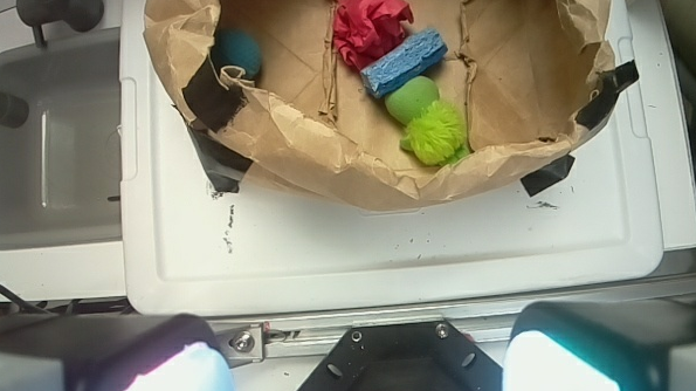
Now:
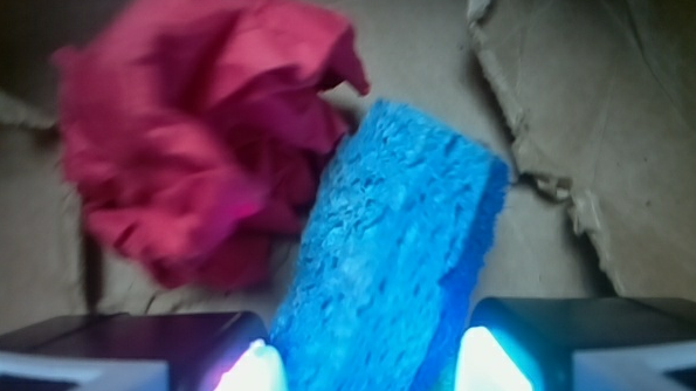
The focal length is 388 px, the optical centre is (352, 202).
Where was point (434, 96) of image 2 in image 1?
[445, 23]
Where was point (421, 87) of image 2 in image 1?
[442, 19]
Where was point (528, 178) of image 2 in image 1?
[462, 56]
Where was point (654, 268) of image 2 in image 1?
[490, 96]
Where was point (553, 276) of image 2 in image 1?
[458, 87]
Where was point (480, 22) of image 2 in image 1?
[464, 4]
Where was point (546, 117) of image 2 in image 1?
[477, 41]
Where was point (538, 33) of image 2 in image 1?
[488, 12]
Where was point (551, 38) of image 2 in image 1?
[493, 15]
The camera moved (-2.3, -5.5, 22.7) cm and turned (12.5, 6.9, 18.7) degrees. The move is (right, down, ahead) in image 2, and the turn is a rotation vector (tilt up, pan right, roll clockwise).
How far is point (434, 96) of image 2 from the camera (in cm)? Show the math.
Same point in image 1: (445, 23)
Lens distortion: small
Without the rotation = (445, 23) rotated by (-12.5, -6.9, -18.7) degrees = (349, 107)
Shift in x = 349 - 434 = -85 px
Pixels from centre = 349 - 352 = -3 px
Depth = (focal length * move right - pixels from centre * move ahead) / shift = (388 * (-2.3) - (-3) * 22.7) / (-85) = (-892.4 - (-68.1)) / (-85) = -824.3 / (-85) = 9.7 cm
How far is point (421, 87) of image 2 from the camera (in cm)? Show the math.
Same point in image 1: (442, 19)
Lens distortion: small
Without the rotation = (442, 19) rotated by (-12.5, -6.9, -18.7) degrees = (345, 105)
Shift in x = 345 - 421 = -76 px
Pixels from centre = 345 - 352 = -7 px
Depth = (focal length * move right - pixels from centre * move ahead) / shift = (388 * (-2.3) - (-7) * 22.7) / (-76) = (-892.4 - (-158.9)) / (-76) = -733.5 / (-76) = 9.7 cm
